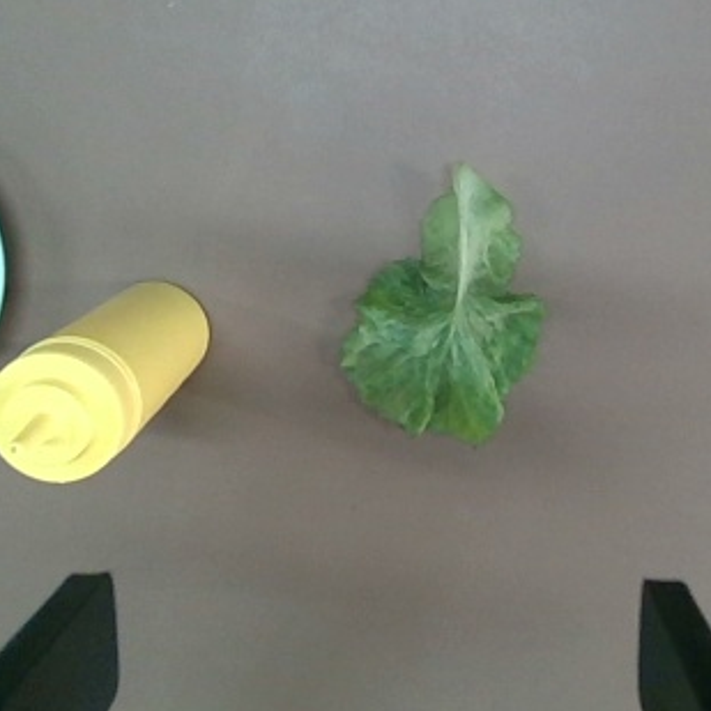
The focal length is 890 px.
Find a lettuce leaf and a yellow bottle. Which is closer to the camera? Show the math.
Lettuce leaf: at (449, 325), depth ≈ 54.4 cm
Yellow bottle: at (95, 387), depth ≈ 39.8 cm
Comparison: 39.8 < 54.4
Closer to the camera: yellow bottle
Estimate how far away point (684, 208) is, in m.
0.553
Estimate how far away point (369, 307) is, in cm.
54.5
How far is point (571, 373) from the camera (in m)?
0.571
